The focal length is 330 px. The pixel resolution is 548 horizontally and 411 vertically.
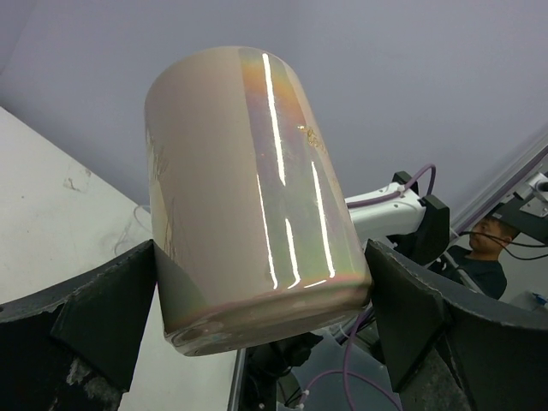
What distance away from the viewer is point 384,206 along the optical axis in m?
0.441

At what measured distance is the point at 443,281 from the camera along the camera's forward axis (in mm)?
97

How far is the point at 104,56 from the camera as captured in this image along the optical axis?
72.3 centimetres

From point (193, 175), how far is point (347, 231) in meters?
0.060

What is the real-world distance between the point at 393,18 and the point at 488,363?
2.507 ft

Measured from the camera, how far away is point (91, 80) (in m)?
0.739

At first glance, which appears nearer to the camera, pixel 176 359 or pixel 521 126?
pixel 176 359

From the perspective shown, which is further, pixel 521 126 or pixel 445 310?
pixel 521 126

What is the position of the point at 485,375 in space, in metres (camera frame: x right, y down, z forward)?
(0.041, 0.033, 0.066)

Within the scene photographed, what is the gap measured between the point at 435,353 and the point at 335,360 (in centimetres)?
84.2

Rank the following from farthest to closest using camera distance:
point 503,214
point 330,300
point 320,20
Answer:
point 503,214
point 320,20
point 330,300

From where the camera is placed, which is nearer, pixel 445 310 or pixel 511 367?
pixel 511 367

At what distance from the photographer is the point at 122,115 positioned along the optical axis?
764mm

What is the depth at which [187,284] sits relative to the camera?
0.353 feet

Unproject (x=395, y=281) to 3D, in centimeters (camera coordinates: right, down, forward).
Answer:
(3.9, 2.5, 11.3)

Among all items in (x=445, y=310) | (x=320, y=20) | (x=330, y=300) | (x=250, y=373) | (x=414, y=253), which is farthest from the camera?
(x=320, y=20)

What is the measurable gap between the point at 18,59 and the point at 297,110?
0.875 m

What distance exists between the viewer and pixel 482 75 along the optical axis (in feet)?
2.320

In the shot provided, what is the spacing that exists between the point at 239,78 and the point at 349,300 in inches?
3.78

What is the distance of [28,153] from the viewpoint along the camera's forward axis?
0.654 metres

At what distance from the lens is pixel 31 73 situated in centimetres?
73.7

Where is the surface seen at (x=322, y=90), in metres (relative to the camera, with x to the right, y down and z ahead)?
(0.094, -0.258, 0.729)

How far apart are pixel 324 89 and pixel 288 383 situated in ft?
2.001
